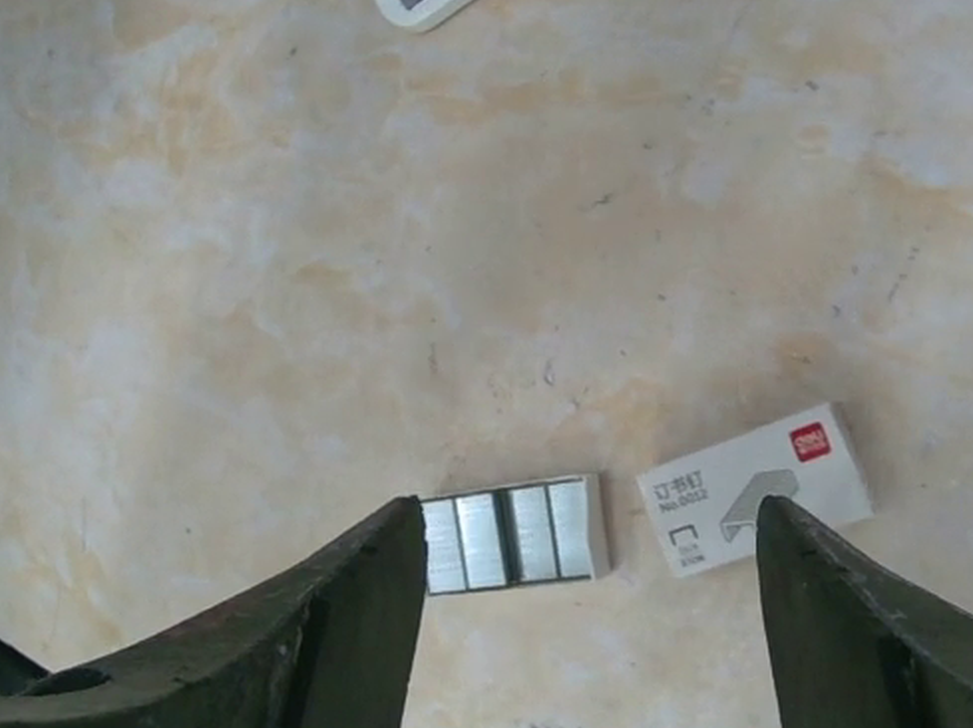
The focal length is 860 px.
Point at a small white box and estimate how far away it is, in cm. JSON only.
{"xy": [790, 460], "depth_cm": 21.6}
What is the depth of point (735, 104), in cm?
23.6
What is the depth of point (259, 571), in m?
0.289
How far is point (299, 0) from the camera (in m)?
0.281
